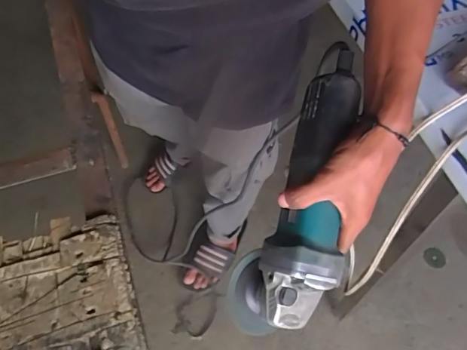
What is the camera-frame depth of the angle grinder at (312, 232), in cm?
47.2
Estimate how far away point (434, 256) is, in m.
1.357
